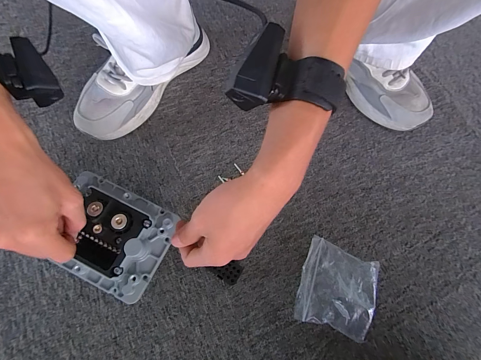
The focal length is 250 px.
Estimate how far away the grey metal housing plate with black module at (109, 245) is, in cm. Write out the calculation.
Endpoints: (73, 181), (174, 232)
Physical span ~ 13.8 cm
Span in the image = sqrt((174 - 73)**2 + (232 - 181)**2) = 113 px
Depth = focal length * physical span / span in the image = 250 * 13.8 / 113 = 30.5 cm
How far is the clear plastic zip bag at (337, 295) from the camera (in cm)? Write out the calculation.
Endpoints: (329, 241), (300, 322)
Physical span ~ 11.4 cm
Span in the image = sqrt((329 - 300)**2 + (322 - 241)**2) = 86 px
Depth = focal length * physical span / span in the image = 250 * 11.4 / 86 = 33.1 cm
